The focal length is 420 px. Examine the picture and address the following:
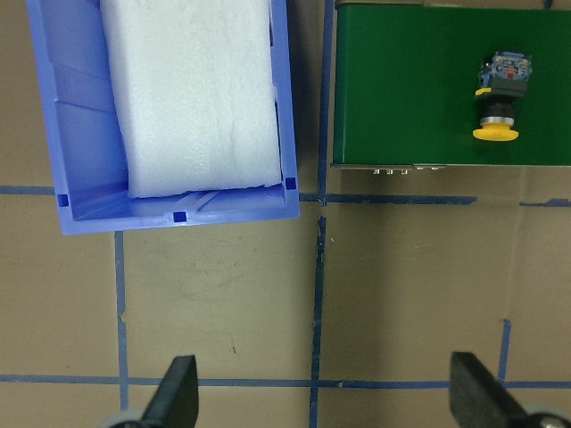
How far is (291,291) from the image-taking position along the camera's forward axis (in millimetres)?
512

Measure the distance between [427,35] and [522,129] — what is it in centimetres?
13.3

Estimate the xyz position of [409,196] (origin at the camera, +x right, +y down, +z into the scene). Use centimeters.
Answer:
(13.8, -2.1, 49.5)

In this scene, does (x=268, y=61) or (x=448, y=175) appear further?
(x=448, y=175)

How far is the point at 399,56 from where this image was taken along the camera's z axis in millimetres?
396

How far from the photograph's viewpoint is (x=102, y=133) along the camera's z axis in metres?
0.413

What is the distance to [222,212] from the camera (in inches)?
13.75

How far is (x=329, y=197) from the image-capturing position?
493 mm

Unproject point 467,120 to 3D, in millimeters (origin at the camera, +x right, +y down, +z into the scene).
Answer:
(172, -92, 409)

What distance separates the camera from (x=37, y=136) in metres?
0.473

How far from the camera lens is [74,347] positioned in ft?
1.702

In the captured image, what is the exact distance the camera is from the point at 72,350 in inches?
20.45

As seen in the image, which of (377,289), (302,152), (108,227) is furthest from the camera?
(377,289)

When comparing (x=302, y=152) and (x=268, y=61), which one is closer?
(x=268, y=61)

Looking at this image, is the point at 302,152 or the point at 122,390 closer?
the point at 302,152

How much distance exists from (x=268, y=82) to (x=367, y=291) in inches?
10.75

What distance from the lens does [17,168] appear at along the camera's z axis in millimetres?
479

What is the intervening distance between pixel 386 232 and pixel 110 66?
1.166ft

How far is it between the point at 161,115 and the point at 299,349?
1.058 ft

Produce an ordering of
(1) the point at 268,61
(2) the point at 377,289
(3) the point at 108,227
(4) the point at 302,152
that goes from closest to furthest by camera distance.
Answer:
(3) the point at 108,227, (1) the point at 268,61, (4) the point at 302,152, (2) the point at 377,289

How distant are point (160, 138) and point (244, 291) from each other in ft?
0.675

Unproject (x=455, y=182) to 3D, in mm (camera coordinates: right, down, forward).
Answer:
(192, -38, 493)
